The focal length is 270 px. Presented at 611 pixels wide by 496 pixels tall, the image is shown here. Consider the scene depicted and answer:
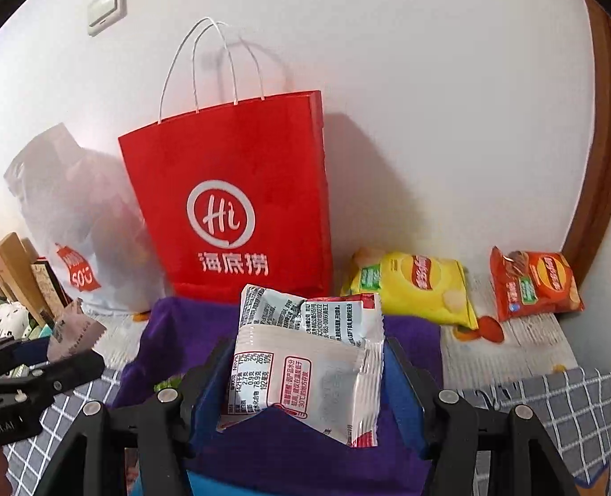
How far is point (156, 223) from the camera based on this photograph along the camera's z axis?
1.020 ft

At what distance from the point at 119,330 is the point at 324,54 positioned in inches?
19.38

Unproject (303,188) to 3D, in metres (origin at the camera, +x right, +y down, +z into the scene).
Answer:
(-0.002, -0.057, 0.257)

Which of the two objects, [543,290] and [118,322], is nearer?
[543,290]

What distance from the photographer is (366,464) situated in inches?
7.32

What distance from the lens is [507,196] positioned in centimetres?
33.5

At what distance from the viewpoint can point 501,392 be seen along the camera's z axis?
8.53 inches

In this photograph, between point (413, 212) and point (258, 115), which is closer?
point (258, 115)

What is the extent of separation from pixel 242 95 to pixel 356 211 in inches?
8.95

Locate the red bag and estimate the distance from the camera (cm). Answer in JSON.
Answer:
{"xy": [232, 201], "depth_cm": 27.9}

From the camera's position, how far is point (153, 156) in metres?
0.257

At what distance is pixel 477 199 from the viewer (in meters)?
0.349

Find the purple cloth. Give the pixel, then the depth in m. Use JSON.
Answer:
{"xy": [294, 459], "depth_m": 0.198}

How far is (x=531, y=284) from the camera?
30.8 centimetres

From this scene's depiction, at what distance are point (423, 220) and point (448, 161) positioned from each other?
97mm

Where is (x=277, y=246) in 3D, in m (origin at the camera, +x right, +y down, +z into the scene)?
(-0.030, -0.002, 0.301)

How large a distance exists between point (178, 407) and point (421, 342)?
0.272 metres

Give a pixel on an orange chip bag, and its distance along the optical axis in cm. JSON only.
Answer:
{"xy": [535, 285], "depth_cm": 30.6}

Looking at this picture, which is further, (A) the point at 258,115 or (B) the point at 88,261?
(B) the point at 88,261

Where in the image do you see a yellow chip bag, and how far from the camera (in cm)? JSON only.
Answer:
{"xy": [414, 285], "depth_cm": 33.6}

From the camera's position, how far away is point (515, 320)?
0.309 m
